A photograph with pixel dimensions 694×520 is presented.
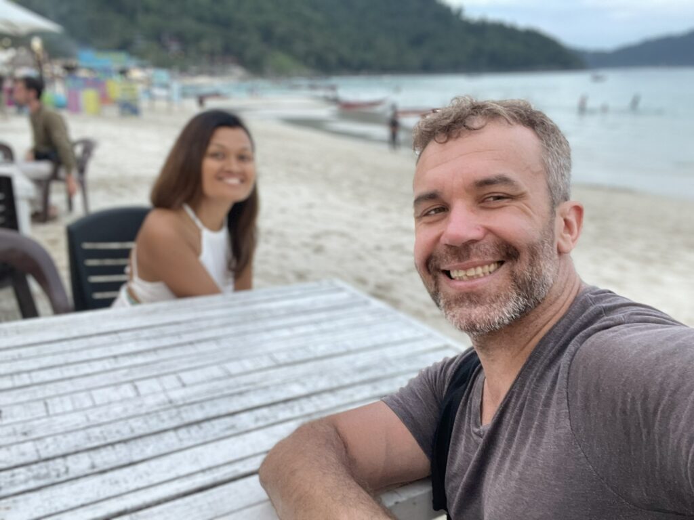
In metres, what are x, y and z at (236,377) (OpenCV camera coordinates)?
(-0.34, 0.36, 1.71)

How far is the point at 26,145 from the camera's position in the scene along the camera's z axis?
36.1 ft

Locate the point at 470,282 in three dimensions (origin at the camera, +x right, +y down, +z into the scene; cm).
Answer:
(24, 4, 109)

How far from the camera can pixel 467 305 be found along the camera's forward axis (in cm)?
109

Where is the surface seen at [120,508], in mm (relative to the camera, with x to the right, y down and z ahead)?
(-462, 509, 1125)

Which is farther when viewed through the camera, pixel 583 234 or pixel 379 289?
pixel 583 234

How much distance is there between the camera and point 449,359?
1.36m

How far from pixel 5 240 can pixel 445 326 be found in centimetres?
311

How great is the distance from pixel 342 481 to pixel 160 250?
1.55 m

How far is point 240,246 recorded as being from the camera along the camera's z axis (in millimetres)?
2770

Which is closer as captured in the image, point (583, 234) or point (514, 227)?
point (514, 227)

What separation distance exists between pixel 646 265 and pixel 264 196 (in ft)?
17.7

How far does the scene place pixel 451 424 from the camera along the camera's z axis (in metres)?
1.18

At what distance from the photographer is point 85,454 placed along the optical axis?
1.29 m

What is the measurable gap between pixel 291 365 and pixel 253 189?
49.8 inches

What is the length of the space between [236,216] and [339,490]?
1942mm

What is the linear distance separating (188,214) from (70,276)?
90 cm

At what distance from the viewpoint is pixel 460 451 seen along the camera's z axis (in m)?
1.10

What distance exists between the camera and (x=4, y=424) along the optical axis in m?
1.38

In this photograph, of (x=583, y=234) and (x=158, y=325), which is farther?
(x=583, y=234)

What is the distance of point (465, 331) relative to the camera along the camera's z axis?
1.07 metres

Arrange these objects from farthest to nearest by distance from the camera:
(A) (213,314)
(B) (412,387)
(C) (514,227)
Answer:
(A) (213,314), (B) (412,387), (C) (514,227)

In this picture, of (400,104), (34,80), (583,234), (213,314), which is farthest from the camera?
(400,104)
